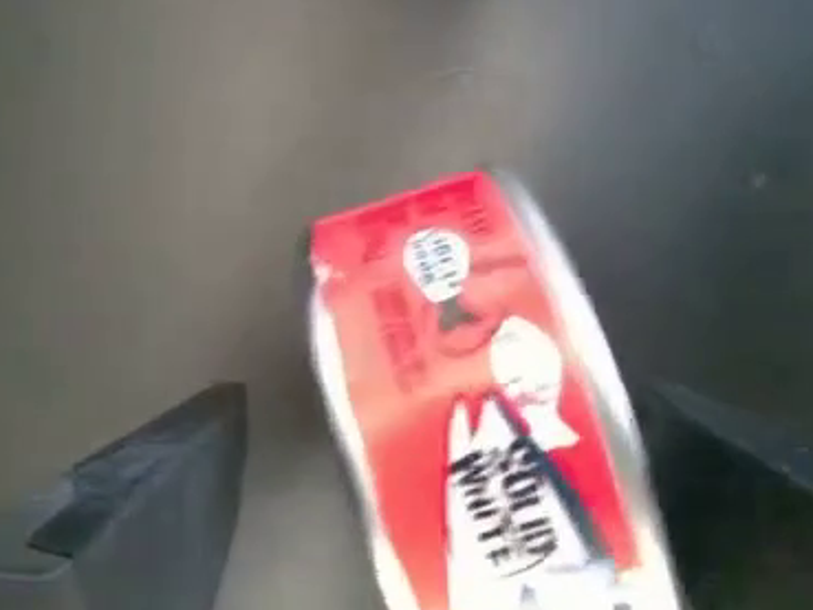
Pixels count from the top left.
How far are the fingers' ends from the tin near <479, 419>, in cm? I estimate 3.0 cm.
